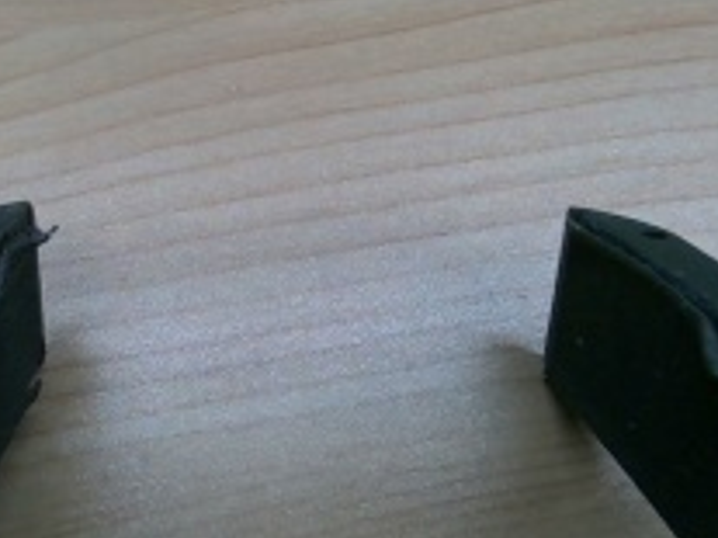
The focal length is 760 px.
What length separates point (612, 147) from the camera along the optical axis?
0.134 m

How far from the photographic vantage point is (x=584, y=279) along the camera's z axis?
90 mm

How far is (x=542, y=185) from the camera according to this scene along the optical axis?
0.128 m

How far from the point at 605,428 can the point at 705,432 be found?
17mm

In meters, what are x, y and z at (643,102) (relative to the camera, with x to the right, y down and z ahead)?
(0.049, -0.029, 0.140)

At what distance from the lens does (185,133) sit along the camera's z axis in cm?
12.3

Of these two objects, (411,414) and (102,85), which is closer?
(411,414)

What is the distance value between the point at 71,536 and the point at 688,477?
6.8 cm

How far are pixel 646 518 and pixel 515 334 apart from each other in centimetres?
2.7

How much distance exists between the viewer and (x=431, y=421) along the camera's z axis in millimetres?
105

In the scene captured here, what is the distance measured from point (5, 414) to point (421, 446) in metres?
0.053

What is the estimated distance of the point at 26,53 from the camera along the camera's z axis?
0.126 m

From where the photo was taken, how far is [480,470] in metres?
0.103

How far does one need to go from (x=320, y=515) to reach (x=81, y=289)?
1.80 inches

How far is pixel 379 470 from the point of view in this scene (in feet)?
0.330

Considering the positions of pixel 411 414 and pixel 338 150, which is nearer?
pixel 411 414

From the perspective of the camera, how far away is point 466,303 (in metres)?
0.115

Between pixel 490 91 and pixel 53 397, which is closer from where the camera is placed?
pixel 53 397

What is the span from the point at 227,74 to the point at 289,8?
0.82 inches

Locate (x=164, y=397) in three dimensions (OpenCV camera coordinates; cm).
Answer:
(-2.6, 1.7, 10.0)

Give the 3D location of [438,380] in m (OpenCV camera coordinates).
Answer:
(0.010, 0.015, 0.108)
